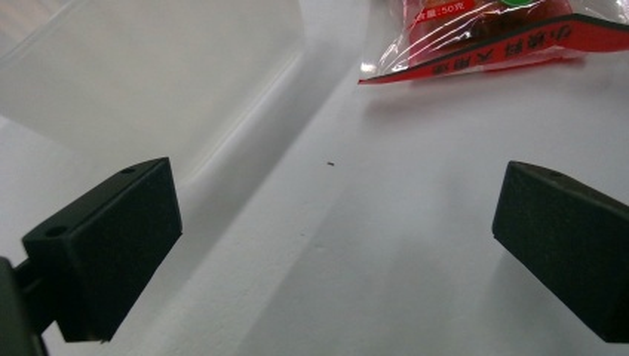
Please give distance of the spot at pixel (x=413, y=327) from the spot at pixel (x=18, y=241).
Options: 0.227 m | 0.411 m
0.227 m
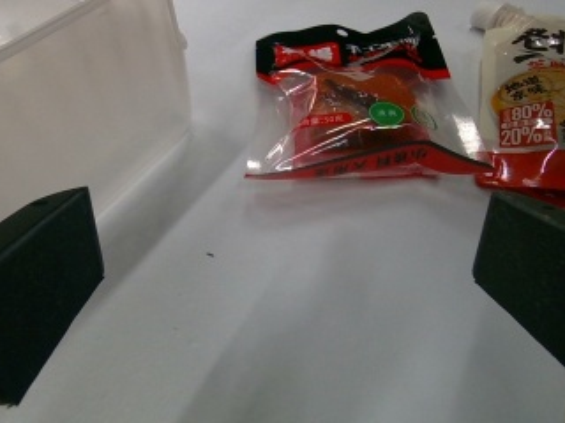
Please give distance of the spot at pixel (x=491, y=265) from the spot at pixel (x=251, y=41).
Options: 0.251 m | 0.417 m
0.251 m
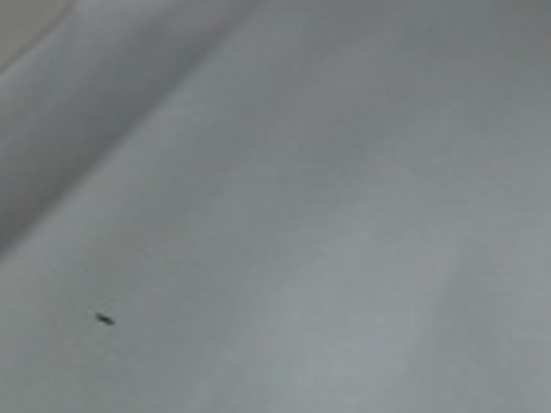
Please give distance of the spot at pixel (x=411, y=296) from the spot at pixel (x=281, y=296).
Options: 0.012 m | 0.054 m | 0.025 m
0.025 m
